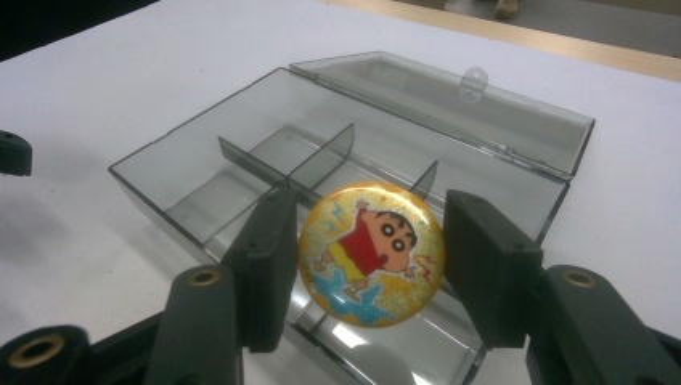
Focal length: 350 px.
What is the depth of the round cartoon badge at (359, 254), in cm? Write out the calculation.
True size ≈ 3.5 cm
Endpoints: (299, 254), (444, 254)
Apparent size = 444 − 299 = 145 px
Depth = focal length × true size / apparent size = 350 × 3.5 / 145 = 8.4 cm
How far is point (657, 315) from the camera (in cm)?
15.8
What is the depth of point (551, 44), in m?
0.382
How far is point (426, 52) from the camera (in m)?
0.335
